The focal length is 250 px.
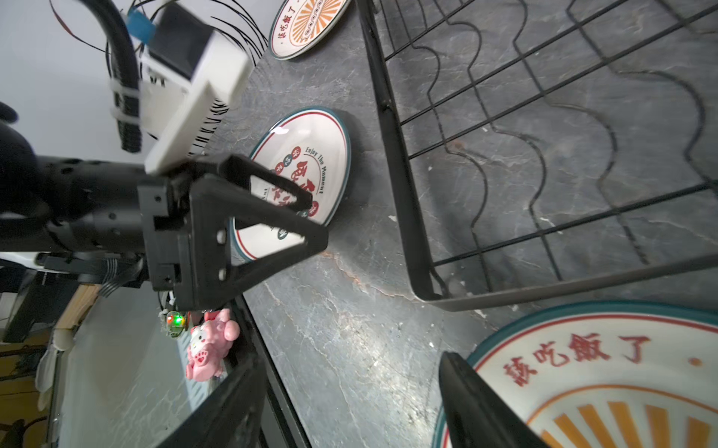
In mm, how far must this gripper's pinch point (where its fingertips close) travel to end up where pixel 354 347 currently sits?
136

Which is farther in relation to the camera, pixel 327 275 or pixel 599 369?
pixel 327 275

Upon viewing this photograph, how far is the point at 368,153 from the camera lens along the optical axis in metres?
0.28

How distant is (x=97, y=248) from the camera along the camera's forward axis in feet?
0.51

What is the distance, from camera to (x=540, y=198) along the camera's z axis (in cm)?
17.6

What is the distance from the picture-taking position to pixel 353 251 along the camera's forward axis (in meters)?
0.25

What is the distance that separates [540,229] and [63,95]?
2.363ft

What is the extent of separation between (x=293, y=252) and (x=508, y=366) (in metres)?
0.15

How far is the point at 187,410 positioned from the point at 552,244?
1.354 feet

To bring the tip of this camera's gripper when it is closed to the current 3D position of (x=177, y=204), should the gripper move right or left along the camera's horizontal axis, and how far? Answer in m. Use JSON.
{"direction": "left", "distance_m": 0.096}

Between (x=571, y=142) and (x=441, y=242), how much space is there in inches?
4.30

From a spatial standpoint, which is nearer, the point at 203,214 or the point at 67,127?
the point at 203,214

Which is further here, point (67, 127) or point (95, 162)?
point (67, 127)

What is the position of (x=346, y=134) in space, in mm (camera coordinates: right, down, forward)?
(-6, -92, 278)

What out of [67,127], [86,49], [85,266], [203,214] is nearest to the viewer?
[203,214]

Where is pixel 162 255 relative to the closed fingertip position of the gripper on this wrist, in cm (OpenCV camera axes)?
(-10.2, -3.4, 4.3)

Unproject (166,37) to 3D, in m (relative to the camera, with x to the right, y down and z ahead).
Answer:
(-0.098, -0.093, 0.134)

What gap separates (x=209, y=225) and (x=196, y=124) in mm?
69

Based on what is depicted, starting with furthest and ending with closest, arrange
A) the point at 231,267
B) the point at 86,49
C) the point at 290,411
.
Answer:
the point at 86,49 > the point at 290,411 > the point at 231,267

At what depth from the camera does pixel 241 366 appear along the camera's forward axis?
83mm

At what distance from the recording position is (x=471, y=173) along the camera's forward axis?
20.8 centimetres

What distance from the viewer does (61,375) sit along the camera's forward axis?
57.2 centimetres

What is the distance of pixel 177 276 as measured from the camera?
143 mm

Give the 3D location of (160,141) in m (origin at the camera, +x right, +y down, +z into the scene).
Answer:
(-0.108, -0.043, 0.143)

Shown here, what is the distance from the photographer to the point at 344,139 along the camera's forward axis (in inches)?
11.03

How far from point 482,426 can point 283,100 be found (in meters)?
0.45

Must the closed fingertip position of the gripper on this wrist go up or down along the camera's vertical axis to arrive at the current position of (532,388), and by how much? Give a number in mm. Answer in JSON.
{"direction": "down", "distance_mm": 43}
